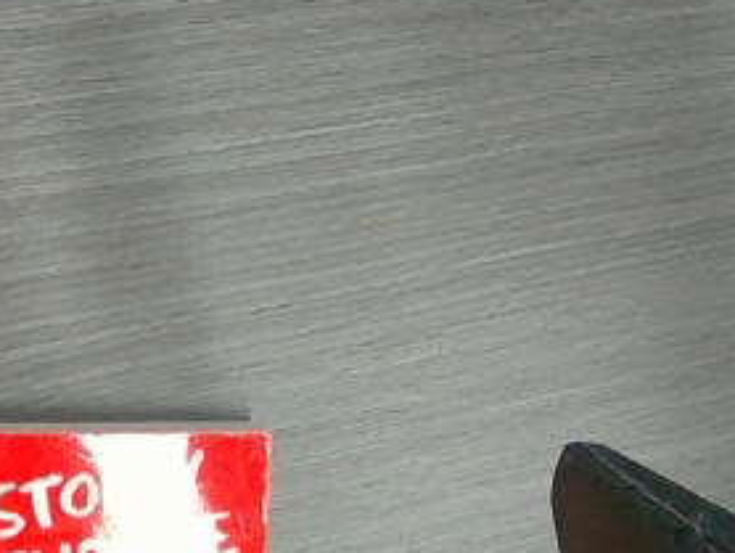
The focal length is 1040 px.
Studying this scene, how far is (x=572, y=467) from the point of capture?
143mm

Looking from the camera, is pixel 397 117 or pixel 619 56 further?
pixel 619 56

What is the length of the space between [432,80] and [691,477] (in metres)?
0.179

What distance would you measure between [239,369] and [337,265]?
0.155ft

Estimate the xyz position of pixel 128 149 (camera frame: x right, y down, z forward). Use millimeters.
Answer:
(-75, -40, 322)

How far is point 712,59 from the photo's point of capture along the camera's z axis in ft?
1.301

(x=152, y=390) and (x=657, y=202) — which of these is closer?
(x=152, y=390)

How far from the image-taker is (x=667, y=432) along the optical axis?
0.395 metres

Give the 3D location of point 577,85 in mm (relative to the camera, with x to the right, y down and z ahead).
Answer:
(73, -67, 377)

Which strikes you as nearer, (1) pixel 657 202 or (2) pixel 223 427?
(2) pixel 223 427

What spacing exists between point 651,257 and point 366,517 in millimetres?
141

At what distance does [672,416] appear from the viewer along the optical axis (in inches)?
15.59

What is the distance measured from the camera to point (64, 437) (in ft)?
0.985

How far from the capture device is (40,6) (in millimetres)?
311

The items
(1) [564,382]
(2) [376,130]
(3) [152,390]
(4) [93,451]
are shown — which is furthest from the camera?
(1) [564,382]

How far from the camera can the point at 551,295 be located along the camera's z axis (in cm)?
37.6

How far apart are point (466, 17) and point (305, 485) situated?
0.168 m

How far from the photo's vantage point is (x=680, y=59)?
0.392 metres

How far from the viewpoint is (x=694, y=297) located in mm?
397

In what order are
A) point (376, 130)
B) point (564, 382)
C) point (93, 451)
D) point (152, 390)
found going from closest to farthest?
point (93, 451)
point (152, 390)
point (376, 130)
point (564, 382)

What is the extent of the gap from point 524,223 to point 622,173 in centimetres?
4.3

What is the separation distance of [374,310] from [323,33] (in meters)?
0.093

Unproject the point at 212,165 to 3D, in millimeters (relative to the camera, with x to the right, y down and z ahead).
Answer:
(-50, -35, 331)
